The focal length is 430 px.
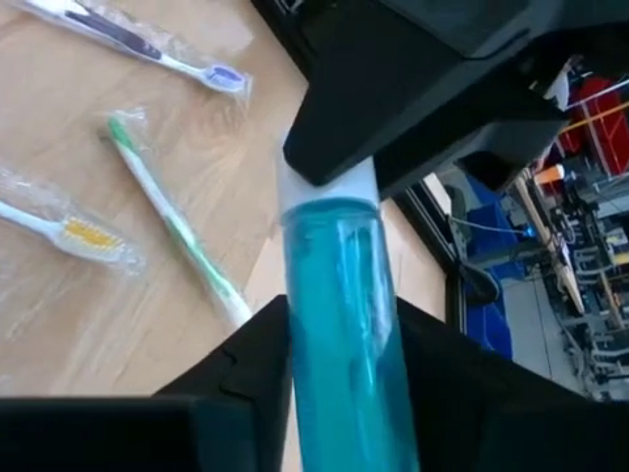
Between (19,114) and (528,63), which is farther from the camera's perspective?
(19,114)

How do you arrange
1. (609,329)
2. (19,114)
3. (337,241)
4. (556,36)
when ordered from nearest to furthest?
1. (337,241)
2. (556,36)
3. (19,114)
4. (609,329)

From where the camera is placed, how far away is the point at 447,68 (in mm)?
77

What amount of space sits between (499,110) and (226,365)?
100 millimetres

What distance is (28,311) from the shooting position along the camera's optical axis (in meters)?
0.17

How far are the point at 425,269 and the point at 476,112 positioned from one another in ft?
1.45

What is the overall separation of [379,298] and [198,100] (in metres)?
0.26

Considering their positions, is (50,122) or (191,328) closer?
(50,122)

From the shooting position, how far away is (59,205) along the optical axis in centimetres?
19.0

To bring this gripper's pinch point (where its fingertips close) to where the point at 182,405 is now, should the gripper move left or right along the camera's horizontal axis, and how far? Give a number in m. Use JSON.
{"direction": "left", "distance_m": 0.016}

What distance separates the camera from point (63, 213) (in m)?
0.19

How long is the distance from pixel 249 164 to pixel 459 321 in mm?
358

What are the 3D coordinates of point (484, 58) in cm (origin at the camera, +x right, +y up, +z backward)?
(3.2, 3.3, -8.0)

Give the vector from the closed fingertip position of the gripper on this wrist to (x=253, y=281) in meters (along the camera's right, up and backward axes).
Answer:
(-0.047, -0.012, -0.177)

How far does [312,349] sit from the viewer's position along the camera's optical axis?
0.256ft

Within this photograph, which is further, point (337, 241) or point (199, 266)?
point (199, 266)

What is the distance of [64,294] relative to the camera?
184 mm

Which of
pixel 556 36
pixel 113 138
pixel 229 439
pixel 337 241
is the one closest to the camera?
pixel 229 439

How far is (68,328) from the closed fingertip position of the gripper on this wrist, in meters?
0.14

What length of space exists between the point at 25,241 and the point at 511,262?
122.19 inches

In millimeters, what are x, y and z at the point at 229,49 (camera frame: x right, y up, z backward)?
(-71, 155, -347)

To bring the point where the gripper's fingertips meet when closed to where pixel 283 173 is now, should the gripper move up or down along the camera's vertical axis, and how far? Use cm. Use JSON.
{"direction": "up", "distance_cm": 3.2}

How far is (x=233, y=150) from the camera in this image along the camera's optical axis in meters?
0.31

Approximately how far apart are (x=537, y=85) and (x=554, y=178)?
9.259 ft

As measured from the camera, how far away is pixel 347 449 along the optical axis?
72 mm

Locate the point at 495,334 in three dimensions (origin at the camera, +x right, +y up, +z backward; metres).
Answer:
(1.282, -0.702, -3.042)

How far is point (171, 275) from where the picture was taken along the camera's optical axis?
23.3cm
